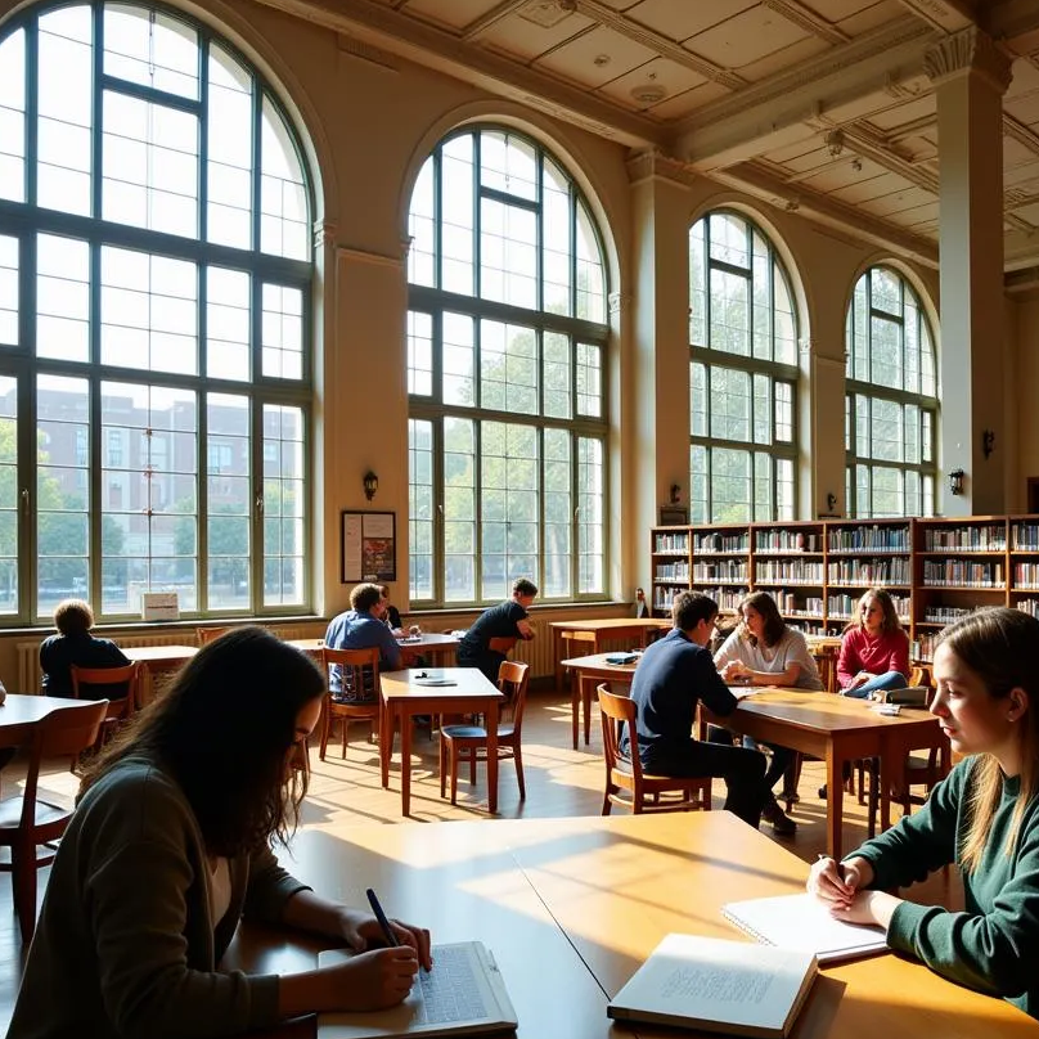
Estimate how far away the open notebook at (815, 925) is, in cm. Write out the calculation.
Edges: (733, 902), (881, 953)
Physical size: about 26.1 cm
Size in the image = sqrt((881 - 733)^2 + (953 - 902)^2) = 157 px
Focal length: about 1000 px
Distance = focal length * physical size / size in the image = 1000 * 26.1 / 157 = 166.2 cm
